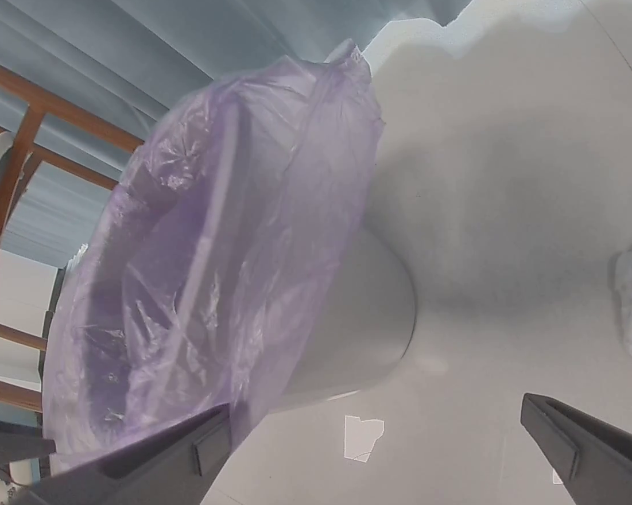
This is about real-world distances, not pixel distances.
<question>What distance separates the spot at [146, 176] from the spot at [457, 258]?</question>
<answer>About 0.295 metres</answer>
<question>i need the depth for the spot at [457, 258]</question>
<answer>About 0.275 metres</answer>
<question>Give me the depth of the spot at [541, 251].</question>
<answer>About 0.220 metres</answer>
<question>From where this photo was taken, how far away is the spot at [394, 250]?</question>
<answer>About 0.328 metres</answer>
